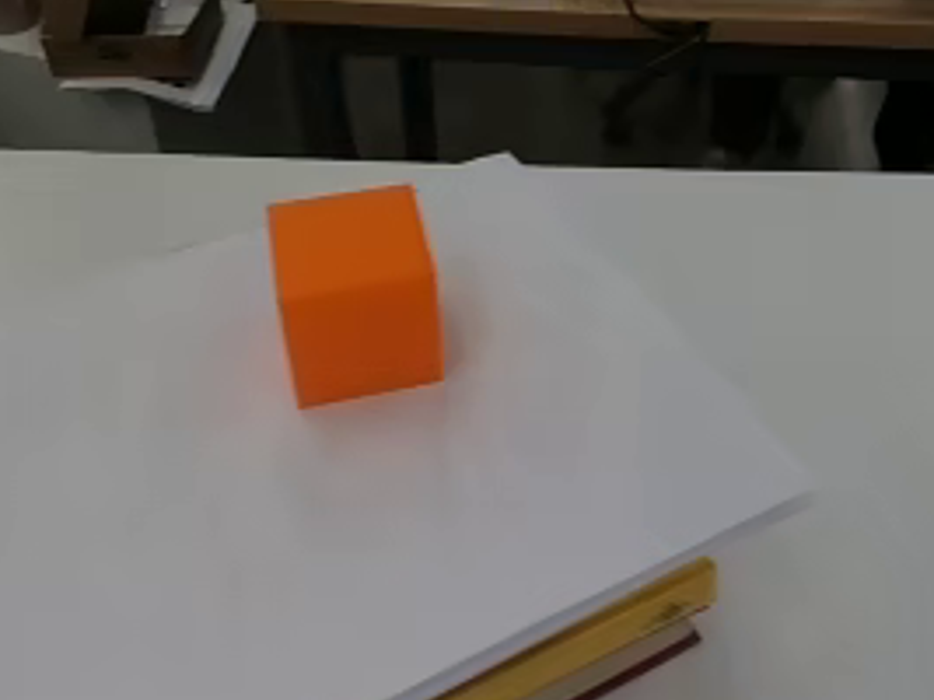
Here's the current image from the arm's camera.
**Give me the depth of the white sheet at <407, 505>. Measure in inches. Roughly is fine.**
around 13 in

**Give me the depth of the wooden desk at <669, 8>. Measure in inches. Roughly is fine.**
around 48 in

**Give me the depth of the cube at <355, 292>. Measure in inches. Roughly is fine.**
around 13 in

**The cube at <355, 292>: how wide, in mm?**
around 50 mm

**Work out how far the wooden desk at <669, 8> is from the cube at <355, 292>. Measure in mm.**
around 974 mm

